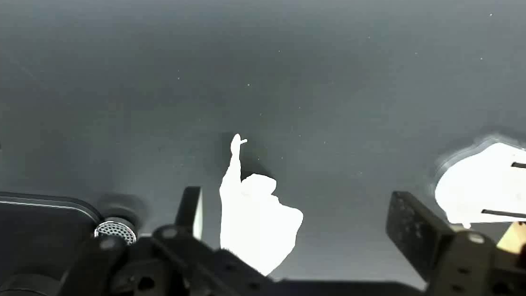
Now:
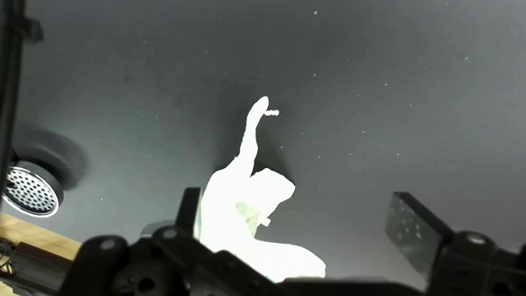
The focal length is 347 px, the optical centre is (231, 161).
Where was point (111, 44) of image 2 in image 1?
[147, 133]
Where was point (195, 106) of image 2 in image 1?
[202, 152]
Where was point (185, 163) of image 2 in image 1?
[206, 188]
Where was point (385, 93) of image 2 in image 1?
[301, 112]
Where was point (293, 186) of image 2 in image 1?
[275, 181]
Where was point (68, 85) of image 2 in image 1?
[128, 163]
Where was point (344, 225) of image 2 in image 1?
[316, 196]
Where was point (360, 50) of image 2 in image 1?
[278, 95]
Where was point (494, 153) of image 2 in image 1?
[376, 124]
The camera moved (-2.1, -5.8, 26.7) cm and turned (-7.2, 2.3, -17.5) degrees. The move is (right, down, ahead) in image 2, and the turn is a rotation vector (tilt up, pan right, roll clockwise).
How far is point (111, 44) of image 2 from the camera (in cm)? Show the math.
Same point in image 1: (147, 133)
Lens distortion: small
Without the rotation = (147, 133) rotated by (7.2, -2.3, 17.5) degrees = (150, 61)
Parallax in x = 150 - 111 = 39 px
Pixels from centre = 150 - 231 = -81 px
Depth = (focal length * move right - pixels from centre * move ahead) / parallax = (347 * (-2.1) - (-81) * 26.7) / 39 = (-728.7 - (-2162.7)) / 39 = 1434 / 39 = 36.8 cm
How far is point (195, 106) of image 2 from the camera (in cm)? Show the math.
Same point in image 1: (202, 152)
Lens distortion: small
Without the rotation = (202, 152) rotated by (7.2, -2.3, 17.5) degrees = (198, 98)
Parallax in y = 98 - 106 = -8 px, too small to triangulate
Depth ≈ 39.5 cm
